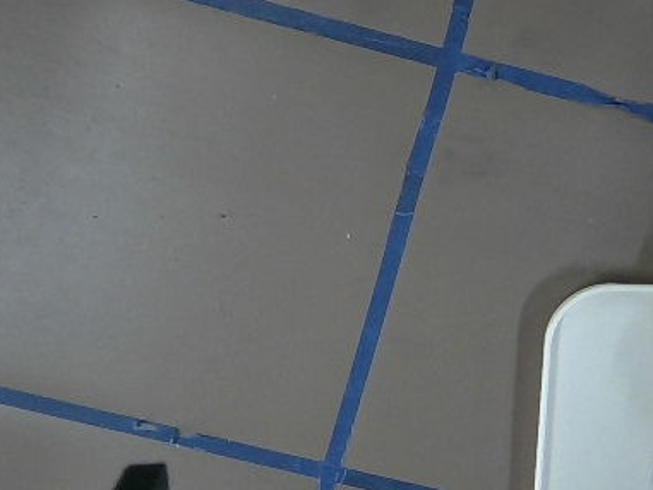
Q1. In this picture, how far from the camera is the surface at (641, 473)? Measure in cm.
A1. ~44.5 cm.

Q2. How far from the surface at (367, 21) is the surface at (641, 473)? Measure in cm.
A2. ~28.8 cm.

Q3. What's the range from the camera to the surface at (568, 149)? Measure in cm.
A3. ~40.8 cm.

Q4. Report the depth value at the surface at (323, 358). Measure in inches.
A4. ~17.2 in.

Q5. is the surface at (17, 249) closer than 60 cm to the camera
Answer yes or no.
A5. Yes.

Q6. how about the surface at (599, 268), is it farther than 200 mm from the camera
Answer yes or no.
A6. Yes.

